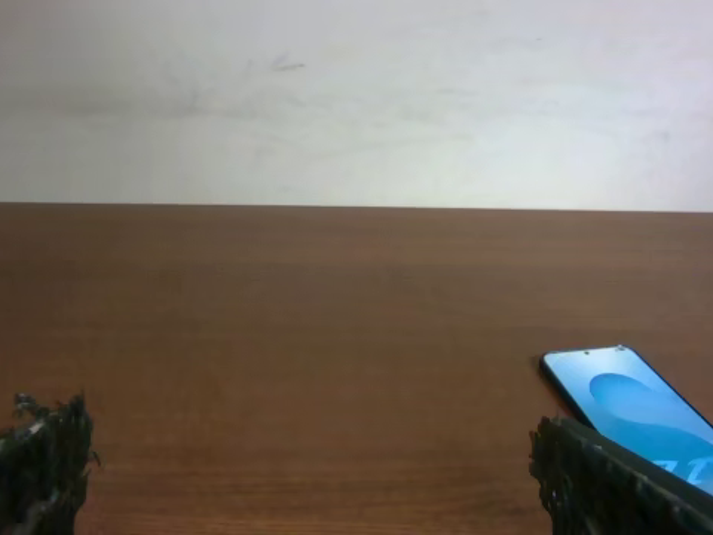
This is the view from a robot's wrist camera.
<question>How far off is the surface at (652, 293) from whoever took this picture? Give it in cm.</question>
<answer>47.8 cm, roughly.</answer>
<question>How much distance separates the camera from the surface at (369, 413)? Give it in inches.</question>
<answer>Its depth is about 12.9 in.</answer>
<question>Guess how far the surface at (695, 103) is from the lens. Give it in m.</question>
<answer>Approximately 0.579 m.</answer>
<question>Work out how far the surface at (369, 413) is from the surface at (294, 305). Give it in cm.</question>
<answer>About 13.9 cm apart.</answer>
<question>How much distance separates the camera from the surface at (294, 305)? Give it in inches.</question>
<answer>Roughly 17.0 in.</answer>
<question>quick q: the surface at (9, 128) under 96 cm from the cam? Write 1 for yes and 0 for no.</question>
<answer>1</answer>
